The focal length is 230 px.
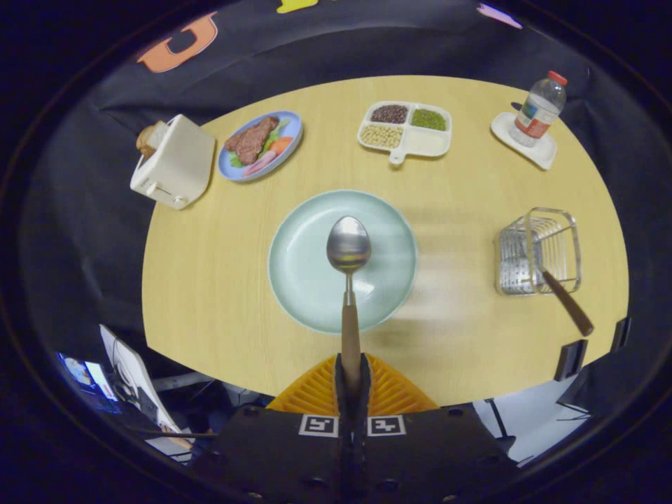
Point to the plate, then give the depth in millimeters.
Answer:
(298, 279), 318 millimeters

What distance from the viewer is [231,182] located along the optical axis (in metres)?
0.421

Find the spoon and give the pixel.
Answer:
[348,245]

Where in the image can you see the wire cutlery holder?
(540, 252)

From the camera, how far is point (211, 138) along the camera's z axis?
1.491ft

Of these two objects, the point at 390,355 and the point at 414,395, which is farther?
the point at 390,355

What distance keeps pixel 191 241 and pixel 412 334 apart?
45.8 centimetres

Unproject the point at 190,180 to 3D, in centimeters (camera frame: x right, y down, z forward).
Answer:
(-30.6, -16.8, 36.8)

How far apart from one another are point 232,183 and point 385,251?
1.163ft

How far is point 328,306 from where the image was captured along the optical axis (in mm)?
299

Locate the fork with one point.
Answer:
(566, 301)

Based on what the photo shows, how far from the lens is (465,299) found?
25.7 cm

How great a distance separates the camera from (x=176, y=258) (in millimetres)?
411

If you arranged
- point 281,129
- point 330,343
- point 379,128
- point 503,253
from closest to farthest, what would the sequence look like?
point 503,253 → point 330,343 → point 379,128 → point 281,129

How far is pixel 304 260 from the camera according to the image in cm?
32.3

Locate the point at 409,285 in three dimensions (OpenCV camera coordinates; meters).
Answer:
(0.090, 0.047, 0.263)

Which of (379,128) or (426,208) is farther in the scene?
(379,128)

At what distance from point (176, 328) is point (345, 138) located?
1.874 feet

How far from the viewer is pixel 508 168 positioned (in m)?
0.282

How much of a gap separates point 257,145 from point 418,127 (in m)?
0.317

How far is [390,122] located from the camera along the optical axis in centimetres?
34.7
